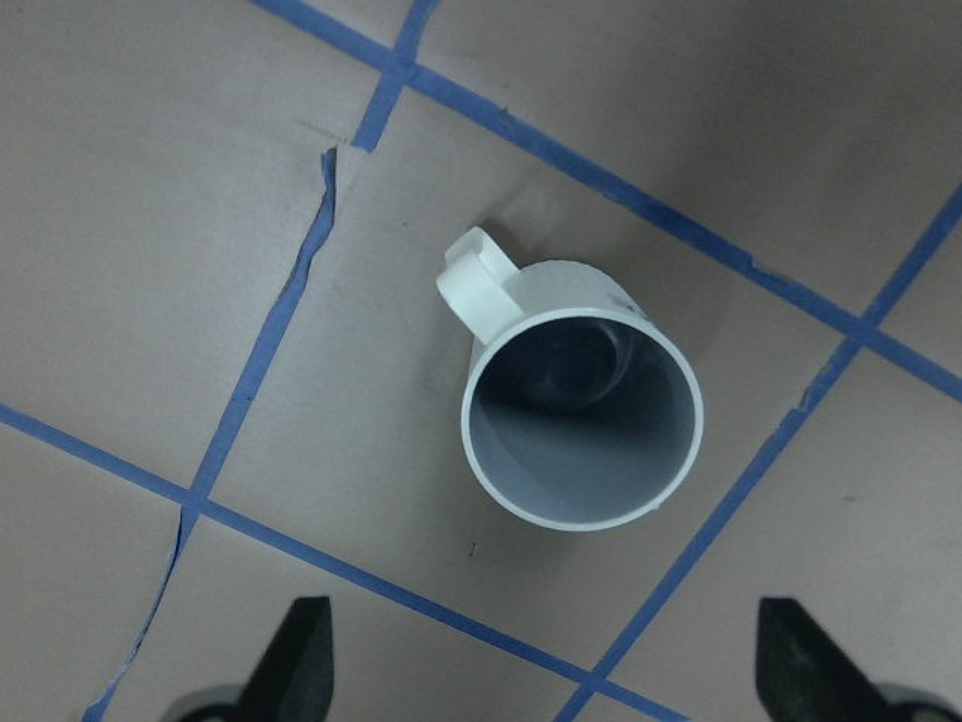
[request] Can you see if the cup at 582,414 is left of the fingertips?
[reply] no
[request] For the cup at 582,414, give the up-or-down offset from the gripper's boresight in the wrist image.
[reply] 1.4 cm up
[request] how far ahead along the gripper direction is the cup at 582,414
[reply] 17.7 cm
